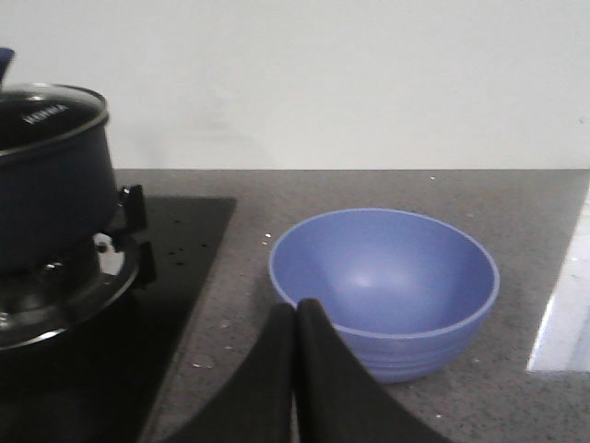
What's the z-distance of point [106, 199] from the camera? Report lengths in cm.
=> 36.6
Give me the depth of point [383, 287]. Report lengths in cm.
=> 37.2
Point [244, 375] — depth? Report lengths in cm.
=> 8.0
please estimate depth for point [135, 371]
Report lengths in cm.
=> 31.1
